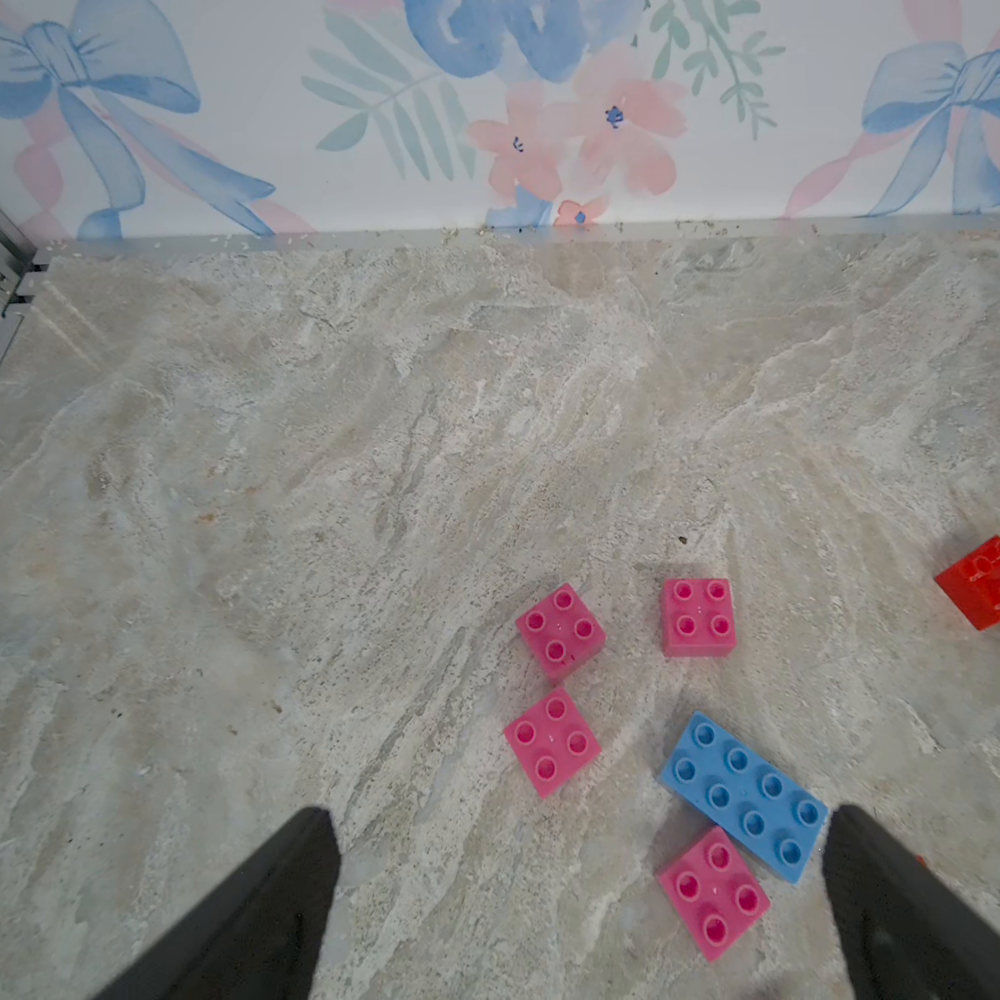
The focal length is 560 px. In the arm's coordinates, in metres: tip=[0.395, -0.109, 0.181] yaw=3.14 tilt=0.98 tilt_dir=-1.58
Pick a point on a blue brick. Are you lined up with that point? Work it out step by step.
Blue brick: pixel (769, 814)
Going straight down, the gripper lands at: (578, 837)
Gap right in the picture: about 0.079 m
Gap up in the picture: about 0.007 m
Picture right, in the arm's axes = (cos(yaw), sin(yaw)) = (cos(3.14), sin(3.14)) = (-1.000, 0.002)
Picture up, in the arm's axes = (-sin(yaw), cos(yaw)) = (-0.002, -1.000)
Move = gap right * picture right + gap up * picture up = 0.079 * (-1.000, 0.002) + 0.007 * (-0.002, -1.000) = (-0.079, -0.007) m
Target = tip + move = (0.395, -0.109) + (-0.079, -0.007) = (0.316, -0.116) m
Distance to move = sqrt((-0.079)^2 + (-0.007)^2) = 0.079 m
Lined up (within 0.02 m)? 0.079 >= 0.02, so no
